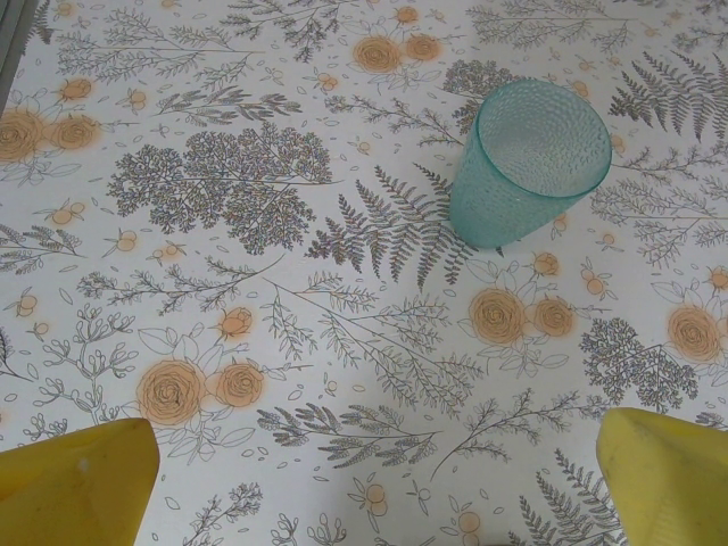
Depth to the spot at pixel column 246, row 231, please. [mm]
307 millimetres
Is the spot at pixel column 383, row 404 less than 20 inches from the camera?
yes
